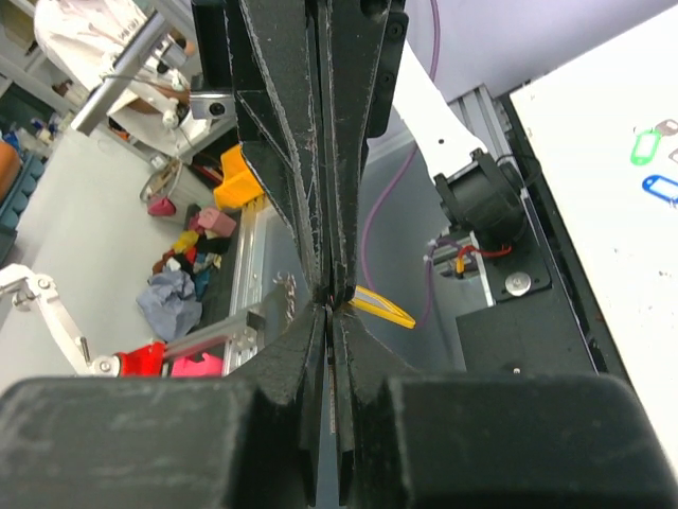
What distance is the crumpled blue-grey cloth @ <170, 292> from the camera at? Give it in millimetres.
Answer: 2277
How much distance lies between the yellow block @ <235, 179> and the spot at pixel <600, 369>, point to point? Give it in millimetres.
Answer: 761
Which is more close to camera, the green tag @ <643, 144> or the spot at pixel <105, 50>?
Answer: green tag @ <643, 144>
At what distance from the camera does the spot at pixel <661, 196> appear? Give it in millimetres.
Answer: 458
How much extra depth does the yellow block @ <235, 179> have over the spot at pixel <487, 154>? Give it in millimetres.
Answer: 488
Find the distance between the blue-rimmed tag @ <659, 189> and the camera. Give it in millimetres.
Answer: 462
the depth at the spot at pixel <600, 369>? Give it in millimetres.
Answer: 420
